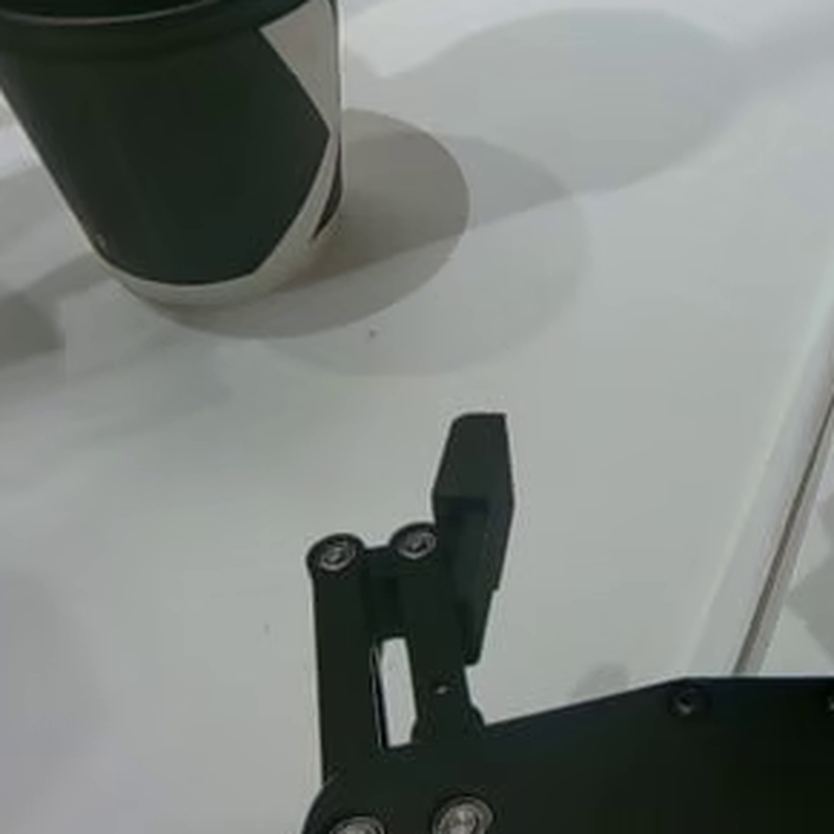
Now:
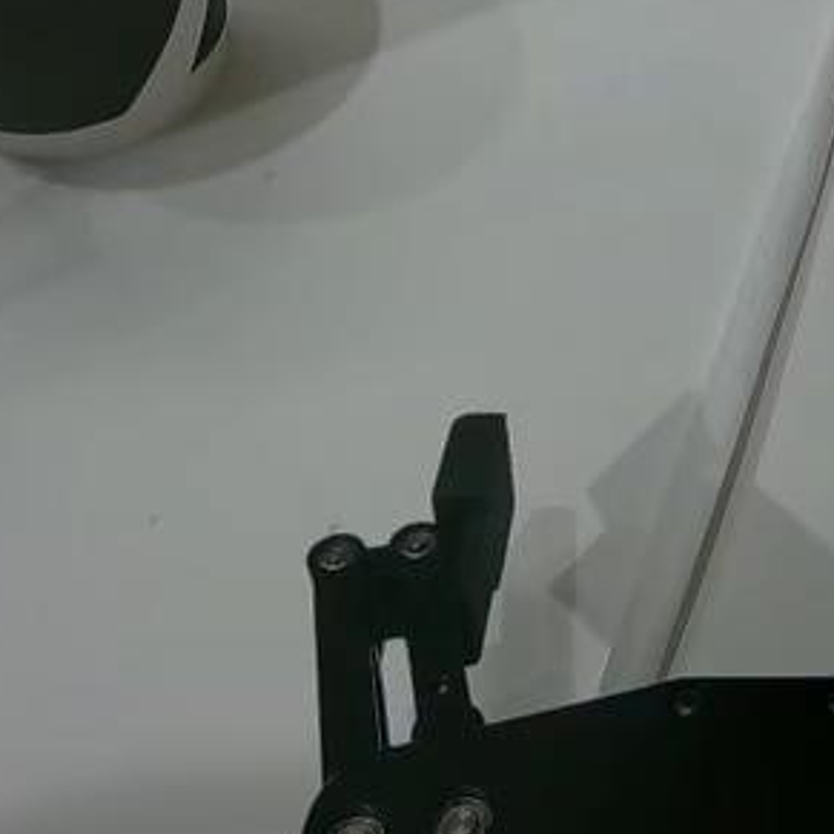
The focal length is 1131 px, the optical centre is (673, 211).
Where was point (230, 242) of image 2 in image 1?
[335, 389]
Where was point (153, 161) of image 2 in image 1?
[271, 314]
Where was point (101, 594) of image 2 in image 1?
[217, 691]
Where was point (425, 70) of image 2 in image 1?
[506, 248]
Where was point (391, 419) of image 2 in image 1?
hidden
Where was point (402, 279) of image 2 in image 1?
hidden
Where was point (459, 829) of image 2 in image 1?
on the gripper
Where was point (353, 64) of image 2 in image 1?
[445, 239]
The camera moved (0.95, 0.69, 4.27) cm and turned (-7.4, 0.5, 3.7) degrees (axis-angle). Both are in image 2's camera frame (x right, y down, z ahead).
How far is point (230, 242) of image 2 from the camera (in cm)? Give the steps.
In image 1: (335, 389)
Lens distortion: small
Corrected for the turn = (335, 389) rotated by (7.4, -0.5, -3.7) degrees = (336, 263)
Parallax in x = 336 − 230 = 106 px
Pixels from centre = 336 − 673 = -337 px
Depth = (focal length × move right − pixels from centre × move ahead) ÷ parallax = (1131 × 0.95 − (-337) × 4.27) ÷ 106 = (1074.45 − (-1438.99)) ÷ 106 = 2513.44 ÷ 106 = 23.7 cm
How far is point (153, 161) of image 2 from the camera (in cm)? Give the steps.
In image 1: (271, 314)
Lens distortion: small
Corrected for the turn = (271, 314) rotated by (7.4, -0.5, -3.7) degrees = (265, 194)
Parallax in x = 265 − 153 = 112 px
Pixels from centre = 265 − 673 = -408 px
Depth = (focal length × move right − pixels from centre × move ahead) ÷ parallax = (1131 × 0.95 − (-408) × 4.27) ÷ 112 = (1074.45 − (-1742.16)) ÷ 112 = 2816.61 ÷ 112 = 25.1 cm
